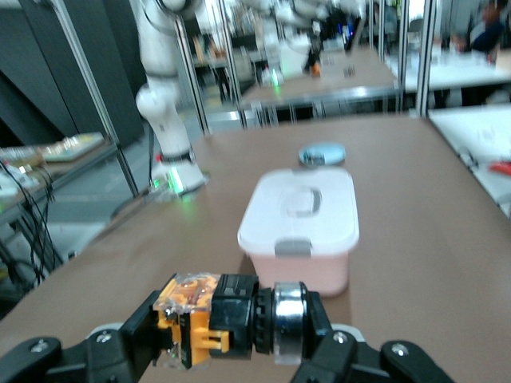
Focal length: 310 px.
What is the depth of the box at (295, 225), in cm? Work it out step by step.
Physical span ≈ 23.7 cm
Endpoints: (243, 218), (358, 235)
Span in pixels = √((358 − 243)² + (235 − 218)²) = 116 px
Depth = focal length × physical span / span in pixels = 310 × 23.7 / 116 = 63.3 cm
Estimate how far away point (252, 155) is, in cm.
138.5
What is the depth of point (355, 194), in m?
0.976
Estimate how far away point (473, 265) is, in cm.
65.7
